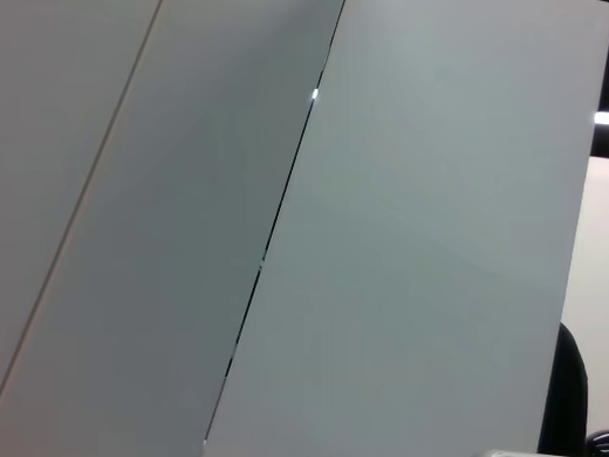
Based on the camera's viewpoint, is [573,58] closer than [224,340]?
No

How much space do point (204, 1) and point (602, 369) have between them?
266.5cm

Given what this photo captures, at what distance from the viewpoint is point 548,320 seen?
917mm

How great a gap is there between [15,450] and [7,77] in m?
0.280

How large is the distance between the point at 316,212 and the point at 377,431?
297 mm

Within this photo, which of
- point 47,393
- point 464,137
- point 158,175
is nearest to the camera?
point 47,393

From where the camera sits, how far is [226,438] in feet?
2.871

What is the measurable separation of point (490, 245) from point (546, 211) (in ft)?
0.291

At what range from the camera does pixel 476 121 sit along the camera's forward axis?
100.7cm

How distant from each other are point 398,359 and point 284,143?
12.52 inches

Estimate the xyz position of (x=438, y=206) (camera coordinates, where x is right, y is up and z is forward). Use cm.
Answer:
(18.0, 2.9, 96.7)

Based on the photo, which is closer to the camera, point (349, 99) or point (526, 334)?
point (526, 334)

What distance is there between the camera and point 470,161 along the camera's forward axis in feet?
3.239

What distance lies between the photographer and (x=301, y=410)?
0.882 m

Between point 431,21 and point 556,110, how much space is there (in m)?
0.221

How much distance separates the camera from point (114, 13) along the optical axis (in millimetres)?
569

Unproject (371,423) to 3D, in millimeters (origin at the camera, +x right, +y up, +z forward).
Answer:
(82, -239, 874)

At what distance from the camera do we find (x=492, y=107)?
101.3 centimetres

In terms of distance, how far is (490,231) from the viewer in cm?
95.3

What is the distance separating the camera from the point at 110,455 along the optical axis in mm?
671

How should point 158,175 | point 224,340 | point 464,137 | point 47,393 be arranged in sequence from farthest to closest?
1. point 464,137
2. point 224,340
3. point 158,175
4. point 47,393

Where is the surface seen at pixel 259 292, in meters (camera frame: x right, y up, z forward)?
(-0.060, -0.084, 0.937)
